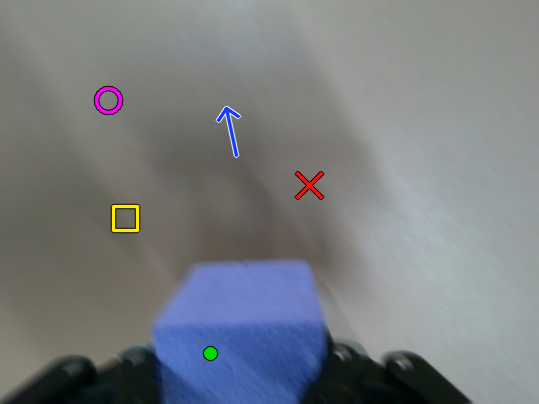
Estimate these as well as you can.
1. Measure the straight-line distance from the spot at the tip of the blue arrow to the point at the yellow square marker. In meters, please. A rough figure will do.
0.09 m.
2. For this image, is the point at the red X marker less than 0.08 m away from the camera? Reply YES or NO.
NO.
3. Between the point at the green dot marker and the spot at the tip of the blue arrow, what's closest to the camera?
The point at the green dot marker.
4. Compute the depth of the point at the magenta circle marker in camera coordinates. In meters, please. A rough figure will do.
0.20 m.
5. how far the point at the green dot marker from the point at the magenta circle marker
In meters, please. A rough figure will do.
0.17 m.
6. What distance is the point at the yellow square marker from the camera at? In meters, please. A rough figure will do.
0.21 m.
